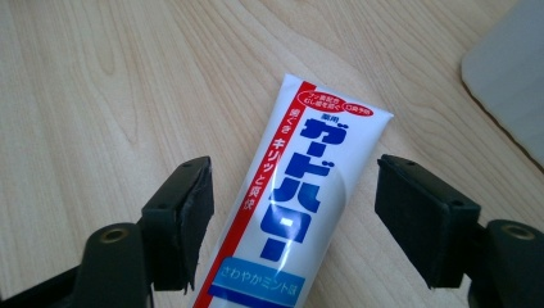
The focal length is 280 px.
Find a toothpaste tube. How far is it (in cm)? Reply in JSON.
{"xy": [325, 127], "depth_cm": 13.3}
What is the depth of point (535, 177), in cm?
14.8
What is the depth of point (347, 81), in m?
0.164
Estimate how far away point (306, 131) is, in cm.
13.1
